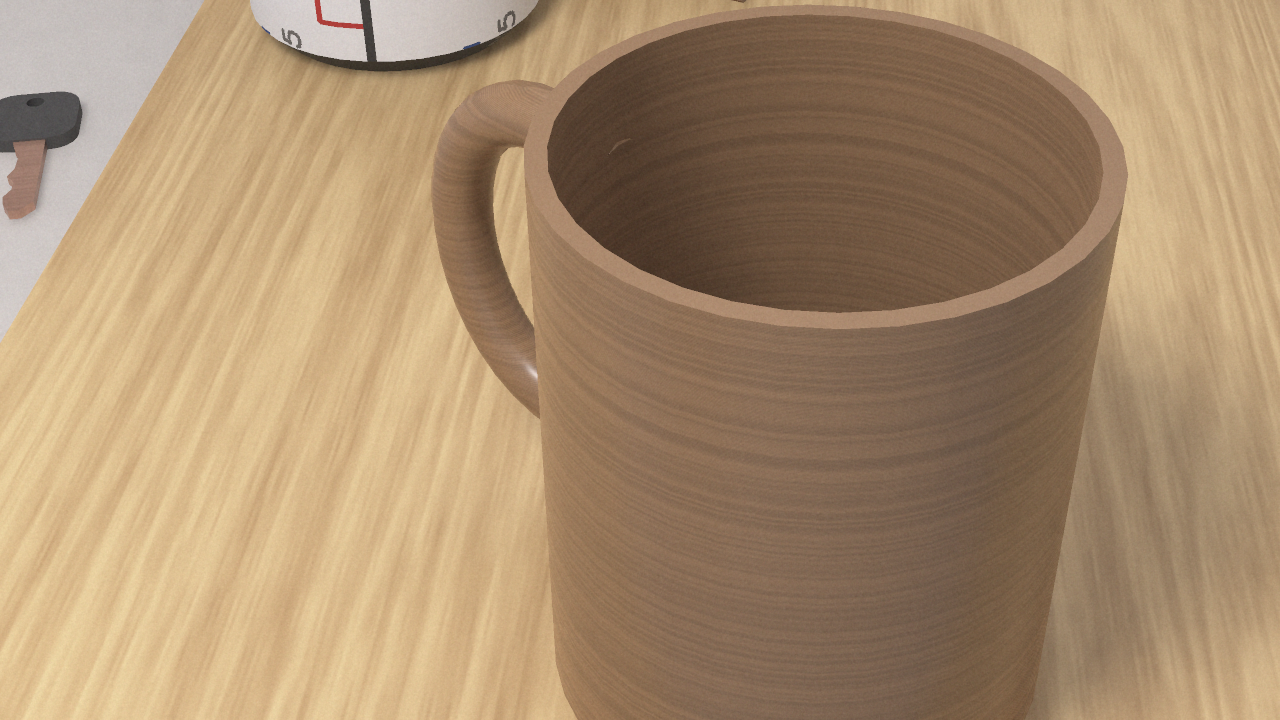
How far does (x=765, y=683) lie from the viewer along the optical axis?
0.240 meters

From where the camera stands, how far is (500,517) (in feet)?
1.017

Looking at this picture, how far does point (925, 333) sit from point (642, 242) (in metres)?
0.077

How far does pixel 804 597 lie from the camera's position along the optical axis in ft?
0.751

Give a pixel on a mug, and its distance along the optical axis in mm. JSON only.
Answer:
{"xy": [794, 435], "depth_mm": 212}

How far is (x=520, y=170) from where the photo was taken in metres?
0.395

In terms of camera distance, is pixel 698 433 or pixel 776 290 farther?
pixel 776 290

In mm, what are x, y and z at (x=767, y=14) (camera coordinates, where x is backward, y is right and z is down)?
(-259, 18, -49)

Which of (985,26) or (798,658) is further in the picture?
(985,26)

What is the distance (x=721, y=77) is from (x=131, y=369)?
141 mm

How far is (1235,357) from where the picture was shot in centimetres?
34.1

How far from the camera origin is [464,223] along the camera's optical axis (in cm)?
28.9

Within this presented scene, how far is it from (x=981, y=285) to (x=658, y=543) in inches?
2.85

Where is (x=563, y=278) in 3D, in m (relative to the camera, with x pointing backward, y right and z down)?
(-0.220, -0.009, -0.010)

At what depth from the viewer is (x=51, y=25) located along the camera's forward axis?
1.483 feet

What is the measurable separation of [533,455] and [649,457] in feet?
0.331

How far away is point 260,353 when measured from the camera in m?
0.346

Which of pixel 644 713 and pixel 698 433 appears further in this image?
pixel 644 713
